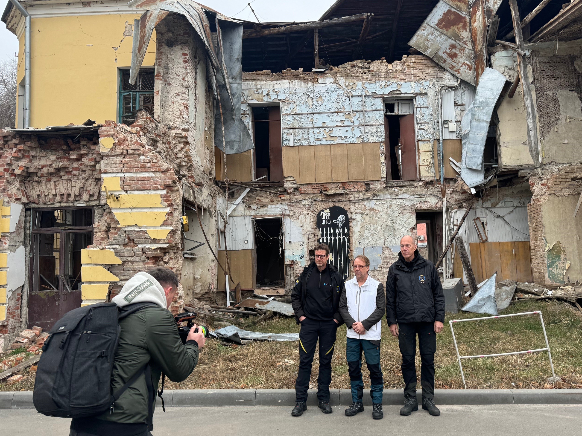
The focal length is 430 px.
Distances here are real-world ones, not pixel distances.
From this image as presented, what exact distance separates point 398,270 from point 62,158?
23.7 feet

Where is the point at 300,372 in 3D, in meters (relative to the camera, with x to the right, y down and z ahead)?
(0.11, 1.72, 4.82)

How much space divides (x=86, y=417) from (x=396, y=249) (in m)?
11.7

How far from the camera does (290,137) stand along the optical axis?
13.4 meters

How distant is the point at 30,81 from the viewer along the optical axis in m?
13.3

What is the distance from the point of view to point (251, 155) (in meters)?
13.6

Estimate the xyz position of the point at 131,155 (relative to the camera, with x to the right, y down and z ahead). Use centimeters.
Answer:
(-310, -122, 850)

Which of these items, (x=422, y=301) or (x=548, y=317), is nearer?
(x=422, y=301)

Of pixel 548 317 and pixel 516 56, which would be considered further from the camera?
pixel 516 56

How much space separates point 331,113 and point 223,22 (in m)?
4.08

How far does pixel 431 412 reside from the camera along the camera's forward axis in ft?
15.1

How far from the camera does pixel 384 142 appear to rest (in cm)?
1331

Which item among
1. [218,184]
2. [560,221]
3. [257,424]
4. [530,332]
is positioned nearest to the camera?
[257,424]

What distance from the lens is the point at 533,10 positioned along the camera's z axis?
11.6 meters

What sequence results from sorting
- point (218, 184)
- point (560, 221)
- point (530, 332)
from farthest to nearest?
1. point (218, 184)
2. point (560, 221)
3. point (530, 332)

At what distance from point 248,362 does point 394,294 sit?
2.79 metres

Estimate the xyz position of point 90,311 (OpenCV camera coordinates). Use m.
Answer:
(-0.96, 0.45, 2.09)

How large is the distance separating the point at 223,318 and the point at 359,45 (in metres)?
9.75

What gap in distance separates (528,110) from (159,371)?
12.4 m

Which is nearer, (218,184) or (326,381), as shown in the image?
(326,381)

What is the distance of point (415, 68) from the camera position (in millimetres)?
13541

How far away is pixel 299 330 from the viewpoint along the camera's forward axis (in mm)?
8951

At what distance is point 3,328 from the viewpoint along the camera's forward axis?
27.0 feet
